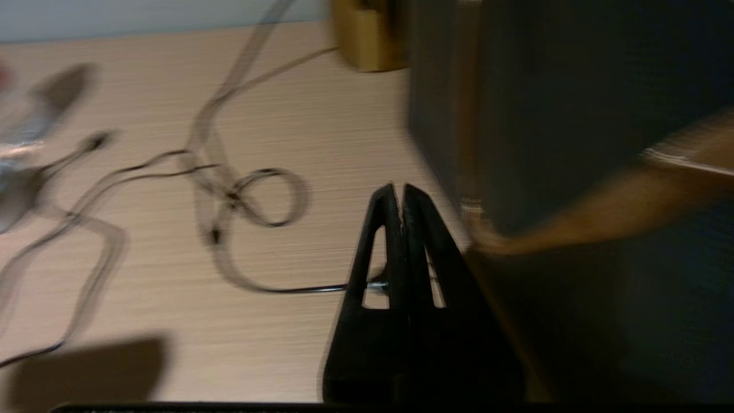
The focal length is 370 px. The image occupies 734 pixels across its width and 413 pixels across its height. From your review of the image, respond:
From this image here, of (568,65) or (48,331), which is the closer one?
(568,65)

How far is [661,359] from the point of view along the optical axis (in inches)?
6.11

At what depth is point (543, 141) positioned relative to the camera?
177 mm

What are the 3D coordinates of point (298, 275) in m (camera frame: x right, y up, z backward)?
(-0.061, -0.058, -0.322)

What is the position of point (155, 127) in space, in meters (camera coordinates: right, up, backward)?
(-0.243, 0.093, -0.422)

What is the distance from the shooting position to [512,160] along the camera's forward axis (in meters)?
0.207

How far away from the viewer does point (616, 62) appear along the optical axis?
126mm

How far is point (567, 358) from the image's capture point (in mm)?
223

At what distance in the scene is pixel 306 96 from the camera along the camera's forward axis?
435 mm

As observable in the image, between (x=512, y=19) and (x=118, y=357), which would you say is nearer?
(x=512, y=19)

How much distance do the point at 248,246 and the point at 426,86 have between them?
0.208 m

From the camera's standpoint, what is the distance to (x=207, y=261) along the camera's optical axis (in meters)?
0.333

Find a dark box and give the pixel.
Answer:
(574, 114)

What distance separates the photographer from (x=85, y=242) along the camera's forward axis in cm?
35.0

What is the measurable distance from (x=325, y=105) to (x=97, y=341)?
12.18 inches

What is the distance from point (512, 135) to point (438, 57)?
8.9 cm

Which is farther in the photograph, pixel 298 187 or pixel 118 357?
pixel 298 187

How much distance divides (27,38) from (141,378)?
53.1 centimetres
